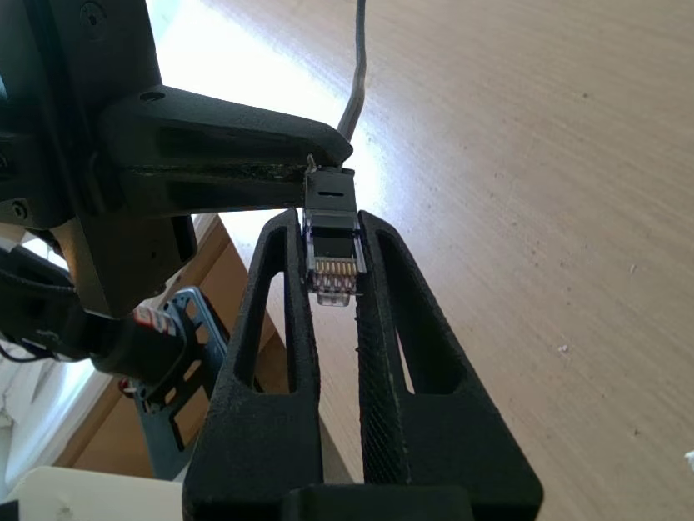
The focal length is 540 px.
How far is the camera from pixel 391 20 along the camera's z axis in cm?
53.3

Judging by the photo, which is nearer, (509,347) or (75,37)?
(75,37)

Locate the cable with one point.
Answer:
(359, 54)

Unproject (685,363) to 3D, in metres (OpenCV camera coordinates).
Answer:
(0.162, 0.049, 0.281)

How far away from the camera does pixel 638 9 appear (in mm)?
353

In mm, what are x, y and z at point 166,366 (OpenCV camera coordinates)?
(-205, 120, 594)

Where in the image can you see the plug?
(332, 258)

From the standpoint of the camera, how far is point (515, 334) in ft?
1.14

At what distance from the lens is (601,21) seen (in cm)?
37.0

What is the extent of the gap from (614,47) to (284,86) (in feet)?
1.24

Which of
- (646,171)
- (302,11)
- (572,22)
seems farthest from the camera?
(302,11)

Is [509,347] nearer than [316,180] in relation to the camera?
No

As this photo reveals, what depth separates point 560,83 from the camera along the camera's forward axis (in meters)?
0.38

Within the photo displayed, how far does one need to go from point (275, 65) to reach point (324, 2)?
95 mm

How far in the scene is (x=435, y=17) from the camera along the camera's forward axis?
1.600ft

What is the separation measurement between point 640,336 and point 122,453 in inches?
66.65

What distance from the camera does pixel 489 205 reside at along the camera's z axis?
1.276 feet

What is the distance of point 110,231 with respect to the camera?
163 millimetres

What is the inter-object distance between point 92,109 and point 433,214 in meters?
0.31
